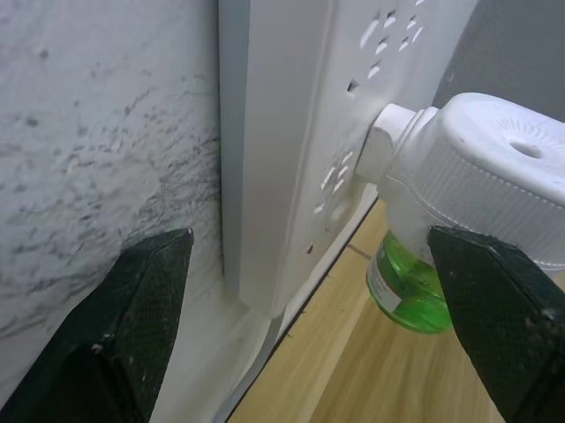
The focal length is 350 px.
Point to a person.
Person not visible.
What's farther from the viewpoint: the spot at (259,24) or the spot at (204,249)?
The spot at (204,249).
